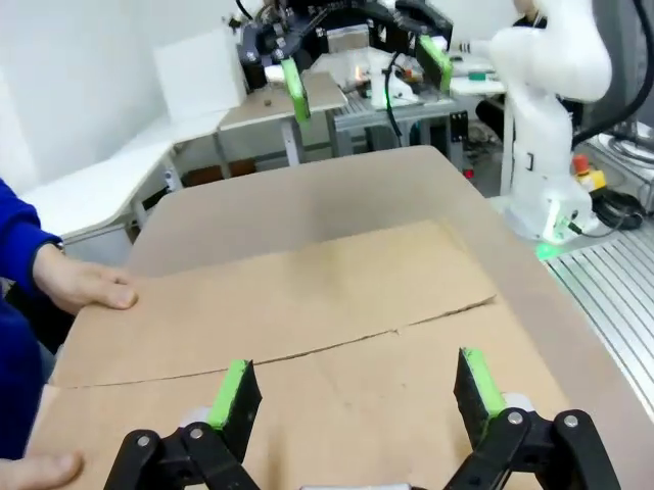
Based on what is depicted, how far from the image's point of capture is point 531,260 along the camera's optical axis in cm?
40.8

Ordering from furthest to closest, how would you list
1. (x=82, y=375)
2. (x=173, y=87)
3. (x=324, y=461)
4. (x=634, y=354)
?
(x=173, y=87) → (x=634, y=354) → (x=82, y=375) → (x=324, y=461)

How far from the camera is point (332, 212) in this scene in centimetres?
56.8

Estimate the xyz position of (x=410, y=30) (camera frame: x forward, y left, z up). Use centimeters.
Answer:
(22.3, -5.8, 15.4)

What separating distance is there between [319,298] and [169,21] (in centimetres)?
292.0

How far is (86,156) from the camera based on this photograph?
1.683 metres

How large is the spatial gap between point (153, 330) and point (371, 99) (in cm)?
172.5

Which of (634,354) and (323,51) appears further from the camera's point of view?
(634,354)

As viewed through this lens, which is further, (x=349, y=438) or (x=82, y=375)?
(x=82, y=375)

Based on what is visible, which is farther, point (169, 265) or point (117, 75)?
point (117, 75)

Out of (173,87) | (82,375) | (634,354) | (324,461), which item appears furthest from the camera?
(173,87)

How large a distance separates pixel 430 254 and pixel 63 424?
0.306 meters

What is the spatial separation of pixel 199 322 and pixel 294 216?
13.17 inches

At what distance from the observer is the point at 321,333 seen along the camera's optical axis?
23.8 cm

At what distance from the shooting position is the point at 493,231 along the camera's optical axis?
470mm

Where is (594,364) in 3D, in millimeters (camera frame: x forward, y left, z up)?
(274, -252, -108)

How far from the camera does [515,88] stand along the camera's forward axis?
0.551 metres

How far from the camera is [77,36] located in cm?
150.6

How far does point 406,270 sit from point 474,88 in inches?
62.60

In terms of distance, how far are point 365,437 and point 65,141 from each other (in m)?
2.031

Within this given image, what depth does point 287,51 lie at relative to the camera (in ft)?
0.715

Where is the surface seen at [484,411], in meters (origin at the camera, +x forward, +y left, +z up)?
(0.098, -0.048, -0.049)

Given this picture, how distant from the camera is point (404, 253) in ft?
0.949
